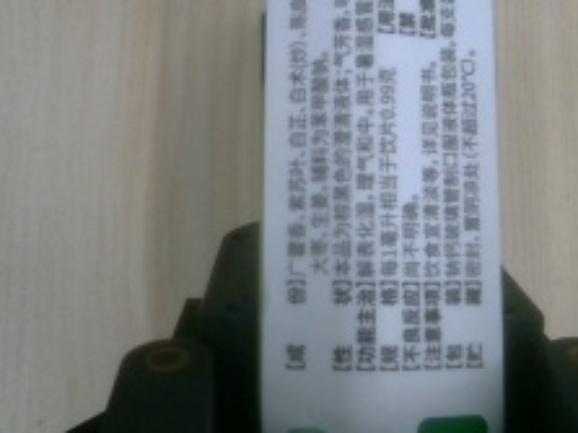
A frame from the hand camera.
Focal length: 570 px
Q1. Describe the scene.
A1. A white box with green patches at its lower end and sideways Chinese text sits in front of a dark gripper, whose parts show on both sides. Behind them is a pale, wood-grained surface. The image is slightly blurry.

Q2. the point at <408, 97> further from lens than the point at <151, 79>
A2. nope

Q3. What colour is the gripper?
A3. The gripper is black.

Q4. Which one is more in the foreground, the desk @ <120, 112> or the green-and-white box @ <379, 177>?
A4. the green-and-white box

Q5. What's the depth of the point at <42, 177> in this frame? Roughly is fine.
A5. approx. 157 mm

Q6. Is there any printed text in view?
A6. Yes, there is.

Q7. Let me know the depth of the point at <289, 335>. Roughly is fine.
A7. approx. 66 mm

